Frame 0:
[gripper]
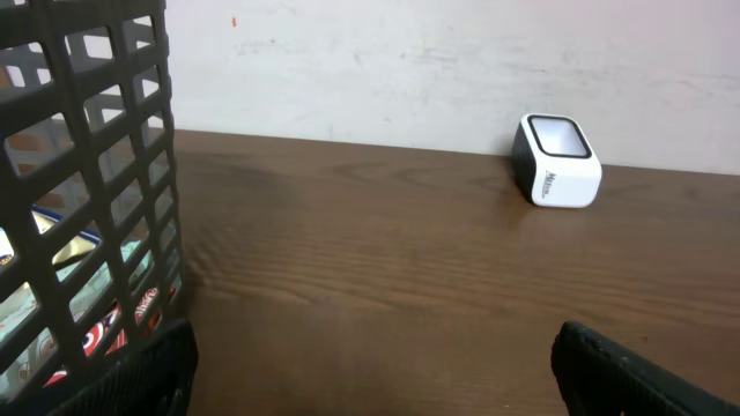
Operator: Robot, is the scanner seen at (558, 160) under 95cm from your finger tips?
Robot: yes
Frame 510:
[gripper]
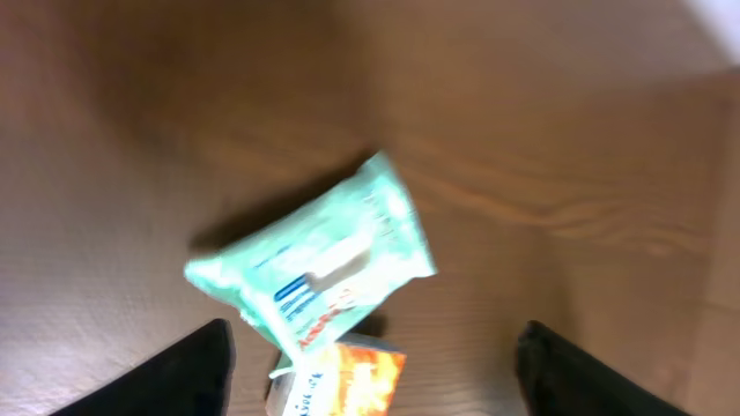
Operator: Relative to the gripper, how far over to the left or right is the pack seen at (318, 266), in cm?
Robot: left 2.7
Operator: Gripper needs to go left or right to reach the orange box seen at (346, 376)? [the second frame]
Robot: left
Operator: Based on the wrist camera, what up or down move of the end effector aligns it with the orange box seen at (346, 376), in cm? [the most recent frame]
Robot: down 10.4
